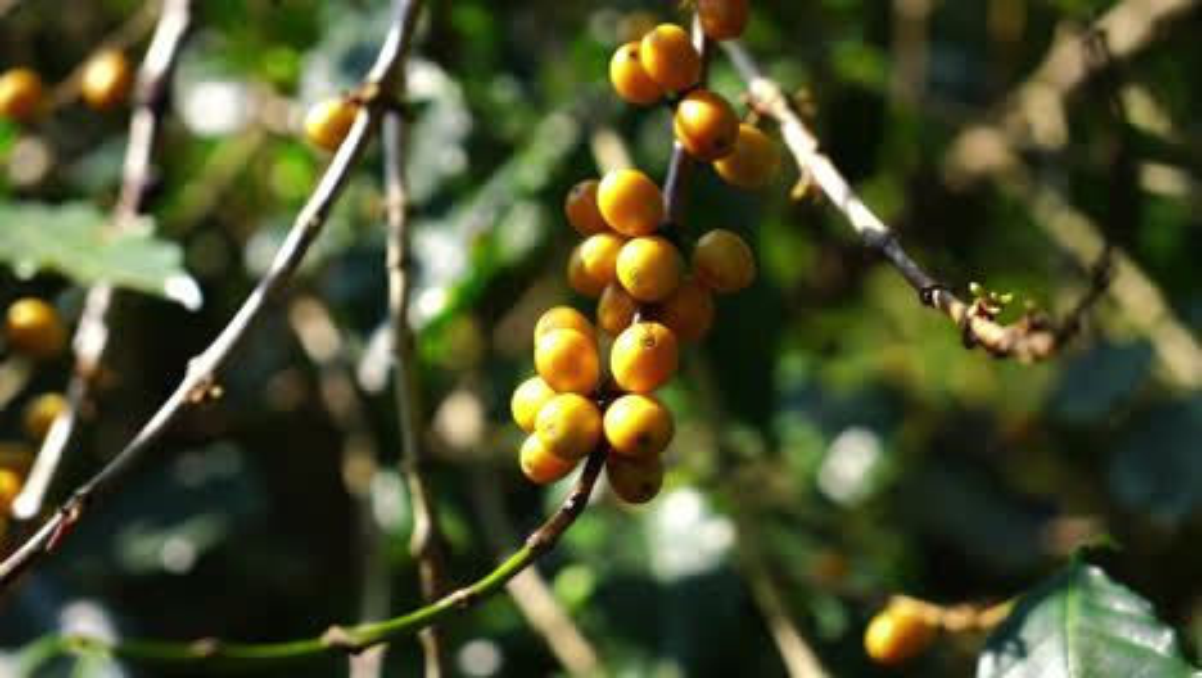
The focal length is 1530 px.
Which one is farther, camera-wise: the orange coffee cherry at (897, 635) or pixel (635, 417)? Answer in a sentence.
From the camera's viewpoint, the farther of the orange coffee cherry at (897, 635) and pixel (635, 417) is the orange coffee cherry at (897, 635).
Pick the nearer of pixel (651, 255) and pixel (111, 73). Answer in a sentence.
Weighing pixel (651, 255) against pixel (111, 73) for camera distance, the nearer is pixel (651, 255).
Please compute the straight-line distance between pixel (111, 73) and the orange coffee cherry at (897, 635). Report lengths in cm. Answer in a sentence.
Pixel (111, 73) and the orange coffee cherry at (897, 635) are 21.5 centimeters apart.
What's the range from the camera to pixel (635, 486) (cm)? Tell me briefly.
The depth of pixel (635, 486) is 23.0 centimeters.
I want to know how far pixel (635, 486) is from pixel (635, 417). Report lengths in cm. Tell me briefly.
distance from pixel (635, 486) to pixel (635, 417) is roughly 1.3 centimeters
